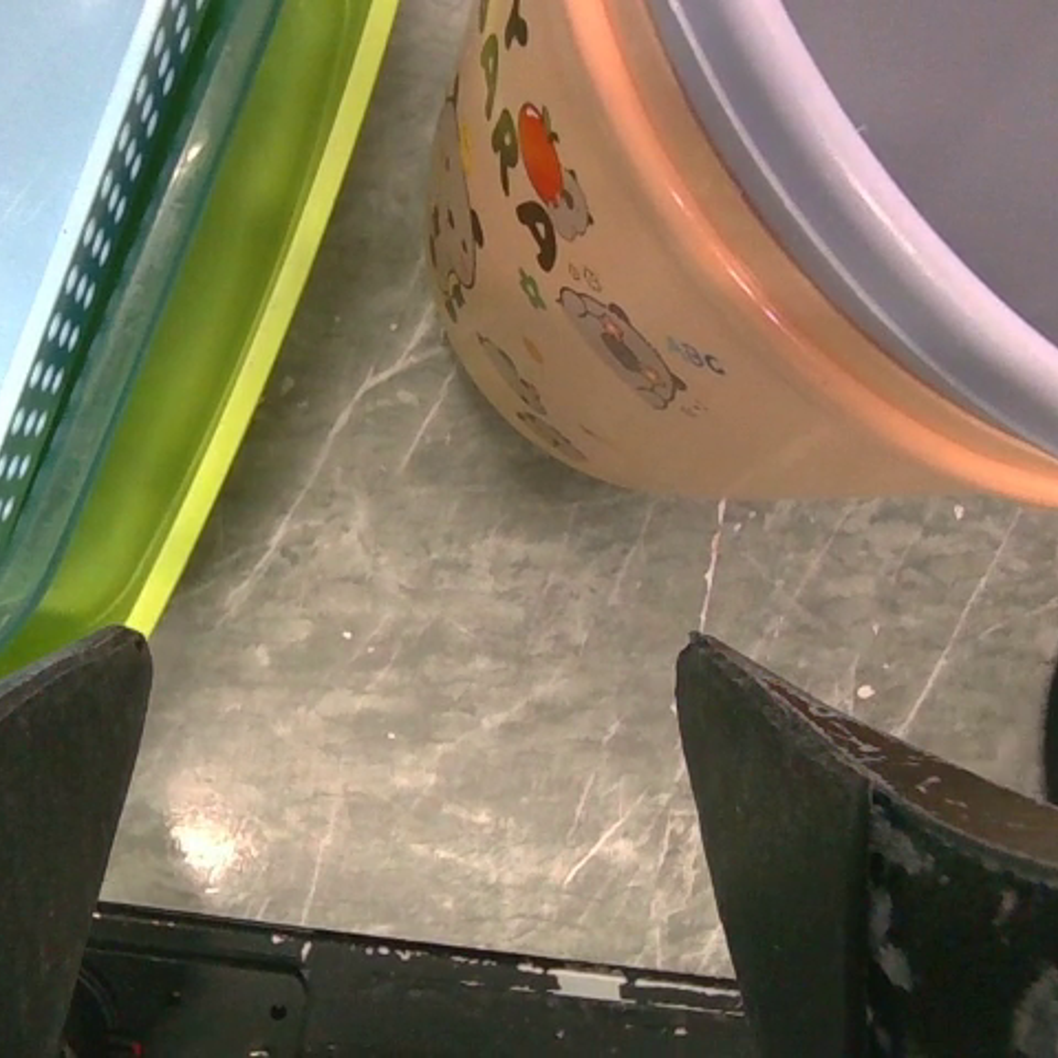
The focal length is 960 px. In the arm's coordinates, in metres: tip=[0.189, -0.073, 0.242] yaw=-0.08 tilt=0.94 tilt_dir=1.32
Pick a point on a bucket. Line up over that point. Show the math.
Bucket: at (816, 177)
Where the gripper would land: (301, 598)
Gap right in the picture ≈ 0.044 m
Gap up in the picture ≈ 0.062 m
Picture right, in the arm's axes = (cos(yaw), sin(yaw)) = (cos(-0.08), sin(-0.08)) = (0.997, -0.080)
Picture up, in the arm's axes = (-sin(yaw), cos(yaw)) = (0.080, 0.997)
Move = gap right × picture right + gap up × picture up = 0.044 × (0.997, -0.080) + 0.062 × (0.080, 0.997) = (0.049, 0.058) m
New position = tip + move = (0.189, -0.073) + (0.049, 0.058) = (0.238, -0.015) m
Length of the move = √(0.049² + 0.058²) = 0.076 m
Lined up before moving (within 0.02 m)? 0.076 ≥ 0.02, so no
